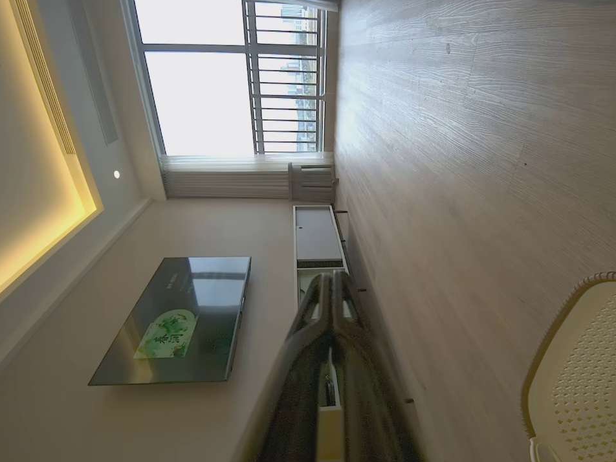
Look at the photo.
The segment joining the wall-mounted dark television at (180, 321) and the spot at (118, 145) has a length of 8.7 ft.
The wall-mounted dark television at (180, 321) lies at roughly 7.1 ft from the camera.
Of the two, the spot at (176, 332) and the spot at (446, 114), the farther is the spot at (176, 332).
